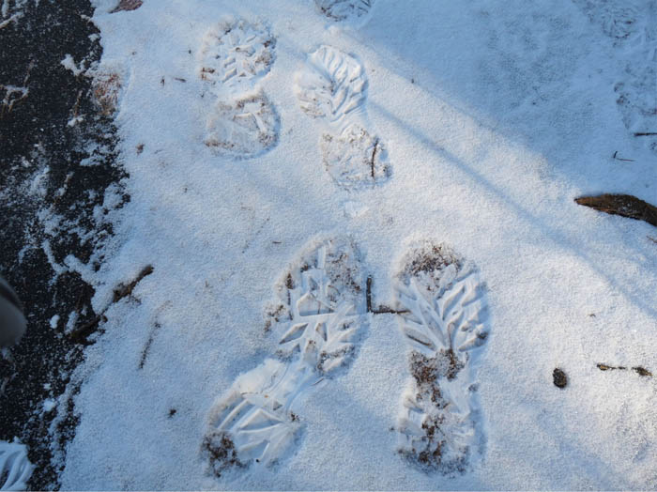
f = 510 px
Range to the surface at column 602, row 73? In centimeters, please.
66.7 centimeters.
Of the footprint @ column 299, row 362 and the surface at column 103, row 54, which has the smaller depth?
The footprint @ column 299, row 362.
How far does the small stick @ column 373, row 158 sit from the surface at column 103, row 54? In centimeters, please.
38.6 centimeters.
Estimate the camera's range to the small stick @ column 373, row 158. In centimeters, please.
62.9 centimeters.
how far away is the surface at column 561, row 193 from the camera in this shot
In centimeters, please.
61.1 centimeters.
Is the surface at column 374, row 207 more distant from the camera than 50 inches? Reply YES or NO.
NO.
